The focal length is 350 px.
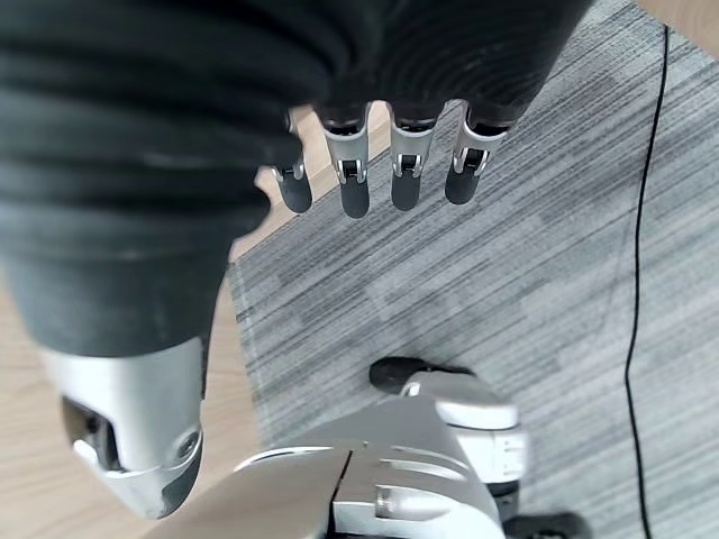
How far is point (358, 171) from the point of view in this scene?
15.6 centimetres

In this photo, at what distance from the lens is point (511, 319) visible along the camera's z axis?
1.927 ft

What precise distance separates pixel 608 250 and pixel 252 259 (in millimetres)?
643

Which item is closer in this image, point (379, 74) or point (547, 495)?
point (379, 74)

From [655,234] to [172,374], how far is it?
2.330ft

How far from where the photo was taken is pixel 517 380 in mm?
574

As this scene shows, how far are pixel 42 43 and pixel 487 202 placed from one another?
0.664m

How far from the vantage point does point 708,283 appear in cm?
51.9

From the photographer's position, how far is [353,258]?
2.237 feet

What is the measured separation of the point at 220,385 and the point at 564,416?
22.00 inches

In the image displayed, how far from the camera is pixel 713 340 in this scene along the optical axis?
508mm

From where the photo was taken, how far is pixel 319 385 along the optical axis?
670mm

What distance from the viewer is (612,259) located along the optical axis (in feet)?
1.829

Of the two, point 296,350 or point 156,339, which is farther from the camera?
point 296,350

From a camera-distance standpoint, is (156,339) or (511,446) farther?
(511,446)

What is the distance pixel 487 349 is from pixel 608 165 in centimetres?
36.0

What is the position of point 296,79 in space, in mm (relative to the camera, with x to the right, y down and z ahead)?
(-7, -32, 54)

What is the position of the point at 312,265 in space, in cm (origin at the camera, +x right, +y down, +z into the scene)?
(-6.0, -4.2, 70.5)

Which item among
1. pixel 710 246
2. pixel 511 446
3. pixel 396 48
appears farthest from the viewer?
pixel 710 246

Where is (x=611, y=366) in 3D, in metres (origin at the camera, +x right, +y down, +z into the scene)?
(0.412, 0.123, 0.540)

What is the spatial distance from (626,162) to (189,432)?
731 millimetres

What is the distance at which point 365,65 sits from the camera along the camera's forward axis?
0.203 feet

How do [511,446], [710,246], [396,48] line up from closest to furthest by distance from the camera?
[396,48]
[511,446]
[710,246]
